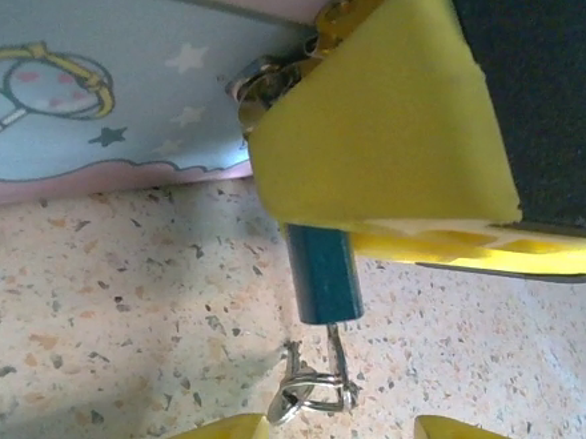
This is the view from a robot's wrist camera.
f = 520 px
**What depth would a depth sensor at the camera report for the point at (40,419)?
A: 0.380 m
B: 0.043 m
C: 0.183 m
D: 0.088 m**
D

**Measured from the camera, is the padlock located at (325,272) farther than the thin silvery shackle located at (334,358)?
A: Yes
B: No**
B

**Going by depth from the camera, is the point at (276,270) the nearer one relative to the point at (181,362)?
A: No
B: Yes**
A

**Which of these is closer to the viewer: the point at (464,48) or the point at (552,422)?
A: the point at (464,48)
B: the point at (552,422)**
A

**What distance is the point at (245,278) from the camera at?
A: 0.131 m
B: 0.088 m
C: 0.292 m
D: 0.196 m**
A

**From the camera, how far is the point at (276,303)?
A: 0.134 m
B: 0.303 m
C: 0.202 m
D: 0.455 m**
A

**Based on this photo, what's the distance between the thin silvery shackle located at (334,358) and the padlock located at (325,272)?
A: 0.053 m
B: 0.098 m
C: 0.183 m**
A

